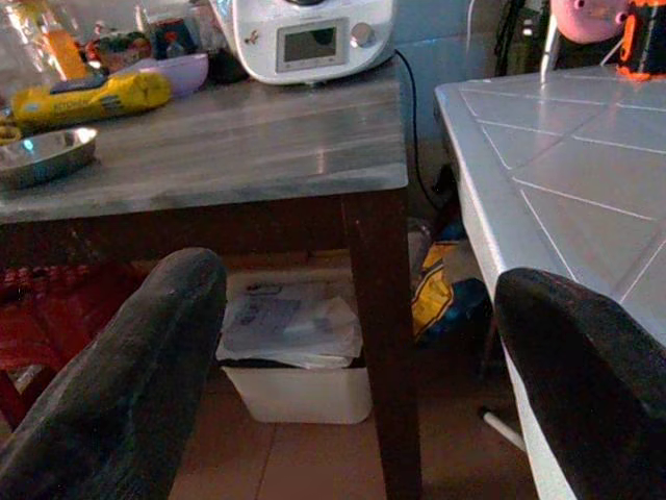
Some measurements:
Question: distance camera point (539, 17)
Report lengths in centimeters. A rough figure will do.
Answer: Depth: 59 cm.

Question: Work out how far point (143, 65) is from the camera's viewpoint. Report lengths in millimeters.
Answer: Roughly 885 mm from the viewpoint.

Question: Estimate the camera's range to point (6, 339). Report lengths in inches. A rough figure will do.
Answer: It's roughly 30 in from the lens.

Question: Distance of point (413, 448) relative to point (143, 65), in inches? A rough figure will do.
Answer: It's about 36 in.

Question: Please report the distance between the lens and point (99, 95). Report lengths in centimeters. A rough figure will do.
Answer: Point (99, 95) sits about 73 cm away.

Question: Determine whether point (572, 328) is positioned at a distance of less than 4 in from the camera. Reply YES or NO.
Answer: YES

